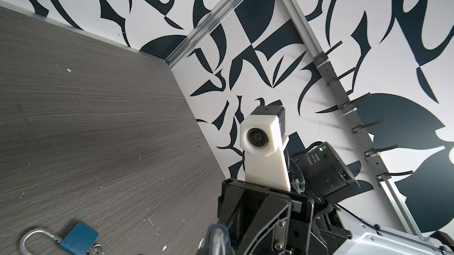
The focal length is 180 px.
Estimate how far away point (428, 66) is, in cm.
48.2
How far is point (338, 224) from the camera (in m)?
0.278
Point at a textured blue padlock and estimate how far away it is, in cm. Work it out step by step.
Pixel: (77, 243)
Opposite edges: (69, 232), (90, 247)
Span in pixels = sqrt((90 - 69)**2 + (247 - 232)**2) = 26 px
Physical span ~ 3.4 cm
Depth = focal length * physical span / span in pixels = 180 * 3.4 / 26 = 23.5 cm
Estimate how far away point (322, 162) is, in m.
0.229
